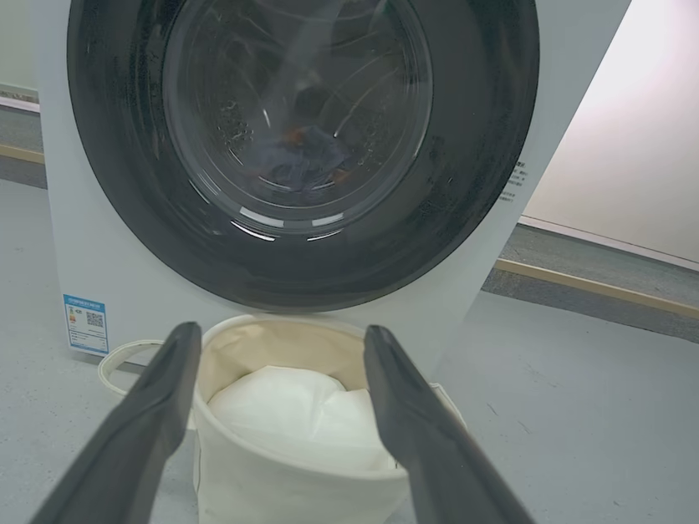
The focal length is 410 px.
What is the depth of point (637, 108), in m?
1.216
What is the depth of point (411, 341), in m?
0.606
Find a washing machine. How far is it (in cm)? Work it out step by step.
Pixel: (225, 218)
Edge pixels: (48, 186), (534, 186)
Size in pixels = 534 - 48 = 486 px
Physical size ≈ 60.2 cm
Depth = focal length · physical size / size in pixels = 410 · 60.2 / 486 = 50.8 cm
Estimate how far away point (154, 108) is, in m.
0.461
